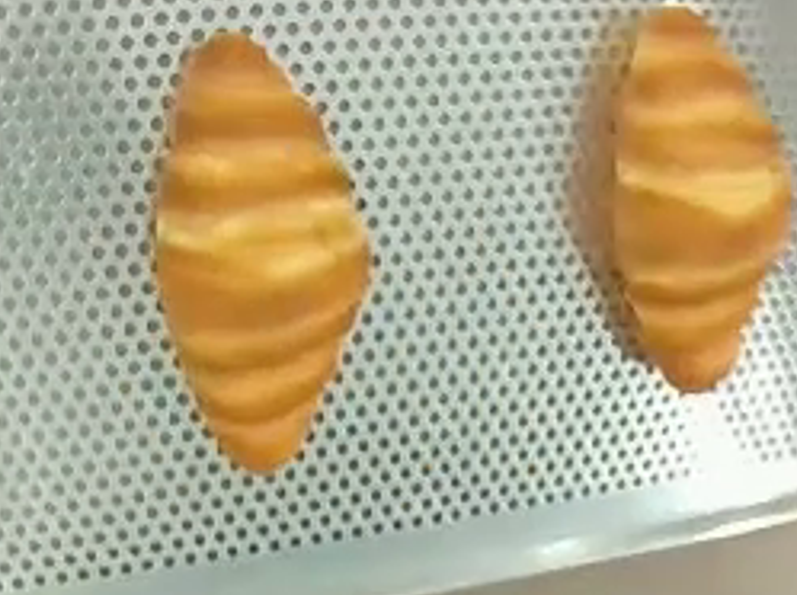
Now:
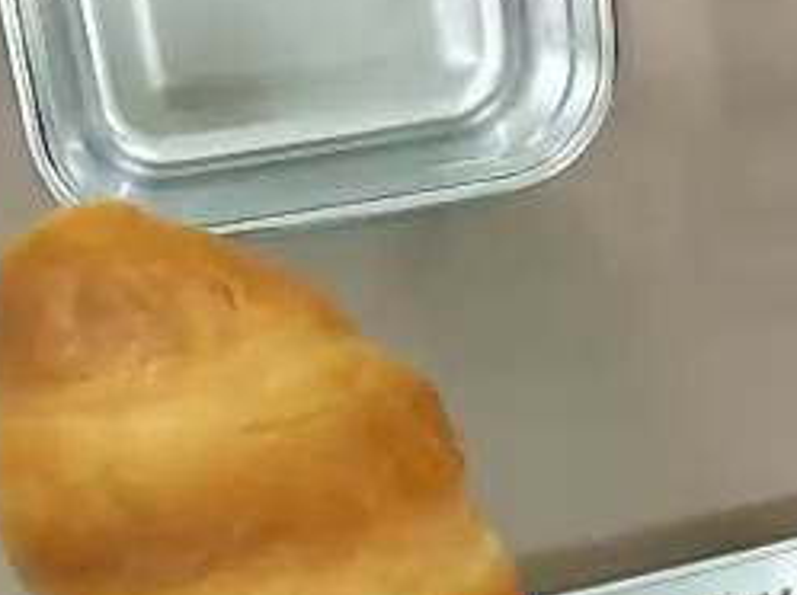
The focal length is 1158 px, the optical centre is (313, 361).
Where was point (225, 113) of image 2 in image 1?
out of view
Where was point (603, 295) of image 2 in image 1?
out of view
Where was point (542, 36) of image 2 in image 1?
out of view
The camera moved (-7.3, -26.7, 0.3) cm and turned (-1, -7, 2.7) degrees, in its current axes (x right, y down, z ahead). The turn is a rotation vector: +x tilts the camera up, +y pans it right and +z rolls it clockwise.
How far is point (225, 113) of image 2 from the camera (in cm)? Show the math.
In image 1: out of view, so can't triangulate
Depth ≈ 28.5 cm
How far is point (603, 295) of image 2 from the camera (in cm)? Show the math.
In image 1: out of view, so can't triangulate
Depth ≈ 31.8 cm
